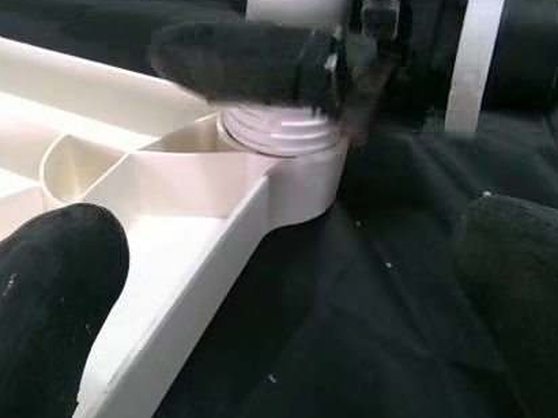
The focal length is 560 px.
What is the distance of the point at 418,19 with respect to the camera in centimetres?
17.0

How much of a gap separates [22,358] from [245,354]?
124 millimetres

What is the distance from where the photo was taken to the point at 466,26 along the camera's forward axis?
15.8 centimetres

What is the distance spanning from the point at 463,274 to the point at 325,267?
0.113 meters

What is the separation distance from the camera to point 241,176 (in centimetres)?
20.4

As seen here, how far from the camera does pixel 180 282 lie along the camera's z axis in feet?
0.495

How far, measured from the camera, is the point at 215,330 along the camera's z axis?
18.6cm

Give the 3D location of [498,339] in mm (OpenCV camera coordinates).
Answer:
(34, 20, 89)

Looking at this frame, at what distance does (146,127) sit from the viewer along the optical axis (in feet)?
0.784

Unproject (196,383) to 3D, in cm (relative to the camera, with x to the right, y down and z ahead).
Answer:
(-2.6, 5.4, 17.0)

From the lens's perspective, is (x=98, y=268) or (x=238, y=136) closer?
(x=98, y=268)

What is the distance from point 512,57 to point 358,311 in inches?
3.75

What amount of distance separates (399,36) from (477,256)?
10.1cm

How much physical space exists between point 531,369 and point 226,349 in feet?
0.379

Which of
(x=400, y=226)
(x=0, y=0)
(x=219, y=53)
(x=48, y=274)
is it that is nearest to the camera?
(x=48, y=274)

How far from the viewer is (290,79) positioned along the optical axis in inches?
6.61

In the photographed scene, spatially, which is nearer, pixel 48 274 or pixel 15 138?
pixel 48 274

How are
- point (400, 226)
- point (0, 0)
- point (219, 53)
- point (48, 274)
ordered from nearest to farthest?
point (48, 274) → point (219, 53) → point (400, 226) → point (0, 0)

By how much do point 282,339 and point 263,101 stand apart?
79mm

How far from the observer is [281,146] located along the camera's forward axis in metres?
0.198

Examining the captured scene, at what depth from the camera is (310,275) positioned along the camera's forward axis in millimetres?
207

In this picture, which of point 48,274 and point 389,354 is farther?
point 389,354

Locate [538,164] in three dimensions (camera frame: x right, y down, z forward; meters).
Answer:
(0.127, -0.022, 0.277)
